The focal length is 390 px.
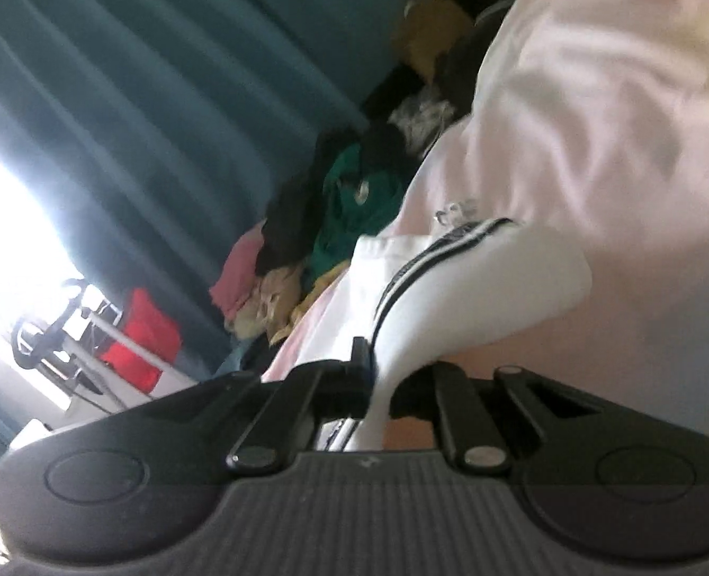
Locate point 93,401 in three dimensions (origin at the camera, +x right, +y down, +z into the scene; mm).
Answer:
(-1095, 499, 1346)

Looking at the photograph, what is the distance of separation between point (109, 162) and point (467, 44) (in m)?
1.189

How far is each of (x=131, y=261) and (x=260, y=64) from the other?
82.0cm

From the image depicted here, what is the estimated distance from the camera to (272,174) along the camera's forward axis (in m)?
1.302

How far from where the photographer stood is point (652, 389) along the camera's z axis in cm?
13.7

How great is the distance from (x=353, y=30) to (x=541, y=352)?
148.5cm

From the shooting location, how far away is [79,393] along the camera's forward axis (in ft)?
4.420

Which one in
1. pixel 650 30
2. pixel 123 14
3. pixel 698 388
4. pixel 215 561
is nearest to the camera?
pixel 215 561

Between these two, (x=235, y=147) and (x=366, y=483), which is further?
(x=235, y=147)

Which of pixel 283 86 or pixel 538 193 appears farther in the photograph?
pixel 283 86

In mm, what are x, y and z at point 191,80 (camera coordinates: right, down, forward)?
(-575, -703, 1147)

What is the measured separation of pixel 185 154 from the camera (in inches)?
47.58

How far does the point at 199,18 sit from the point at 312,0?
0.432 metres

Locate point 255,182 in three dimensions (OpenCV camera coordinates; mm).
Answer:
(-344, -359, 1298)

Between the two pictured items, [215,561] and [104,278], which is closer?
[215,561]

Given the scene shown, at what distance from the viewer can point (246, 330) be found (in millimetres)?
1100

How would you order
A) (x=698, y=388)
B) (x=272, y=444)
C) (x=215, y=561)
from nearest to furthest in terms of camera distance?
(x=215, y=561) < (x=272, y=444) < (x=698, y=388)

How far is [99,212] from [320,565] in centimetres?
142.8

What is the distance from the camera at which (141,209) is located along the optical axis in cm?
119.0

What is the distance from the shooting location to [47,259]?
48.22 inches

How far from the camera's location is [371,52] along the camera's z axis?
1.311m

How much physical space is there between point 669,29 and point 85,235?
5.009 feet

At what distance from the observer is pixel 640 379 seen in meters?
0.144
